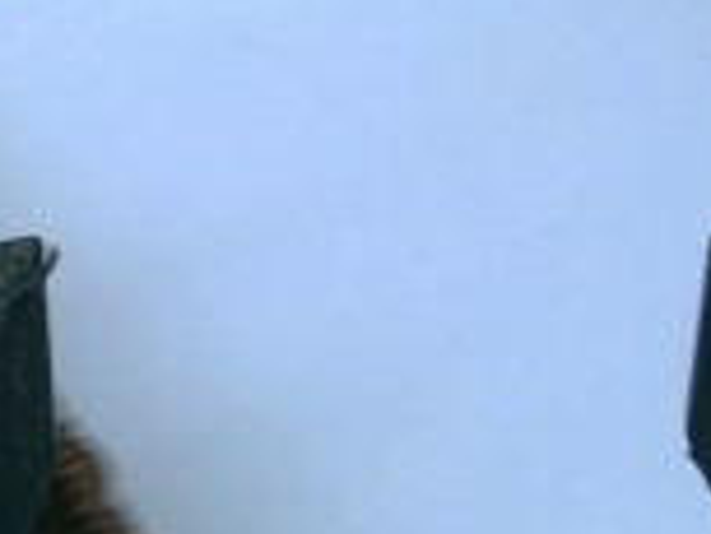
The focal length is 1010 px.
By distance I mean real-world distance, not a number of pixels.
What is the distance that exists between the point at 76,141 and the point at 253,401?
0.131m

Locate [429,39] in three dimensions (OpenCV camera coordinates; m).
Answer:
(0.030, -0.096, 0.427)

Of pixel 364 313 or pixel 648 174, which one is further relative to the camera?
pixel 648 174

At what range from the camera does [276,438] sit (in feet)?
0.965

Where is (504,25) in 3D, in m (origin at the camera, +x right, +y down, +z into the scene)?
(0.063, -0.104, 0.438)

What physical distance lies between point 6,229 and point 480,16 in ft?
0.736

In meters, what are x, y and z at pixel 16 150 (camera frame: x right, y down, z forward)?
(-0.126, -0.043, 0.363)

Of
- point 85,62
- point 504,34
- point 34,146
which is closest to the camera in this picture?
point 34,146

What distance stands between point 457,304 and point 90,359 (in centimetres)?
11.9

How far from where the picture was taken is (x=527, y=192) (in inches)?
14.66

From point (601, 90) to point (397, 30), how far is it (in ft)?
0.288

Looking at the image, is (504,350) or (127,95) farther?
(127,95)

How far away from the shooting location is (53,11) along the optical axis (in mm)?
419

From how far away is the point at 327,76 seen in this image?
15.99 inches

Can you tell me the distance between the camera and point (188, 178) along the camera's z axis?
0.361 meters

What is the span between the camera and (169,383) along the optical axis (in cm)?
30.3

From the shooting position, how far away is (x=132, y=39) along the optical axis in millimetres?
411

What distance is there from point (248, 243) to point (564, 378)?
11.2 centimetres

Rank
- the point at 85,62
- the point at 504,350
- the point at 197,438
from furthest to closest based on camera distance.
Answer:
1. the point at 85,62
2. the point at 504,350
3. the point at 197,438

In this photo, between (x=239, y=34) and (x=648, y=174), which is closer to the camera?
(x=648, y=174)

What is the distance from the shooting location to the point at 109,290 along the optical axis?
0.324 m

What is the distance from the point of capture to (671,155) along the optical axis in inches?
15.43

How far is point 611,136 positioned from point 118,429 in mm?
221
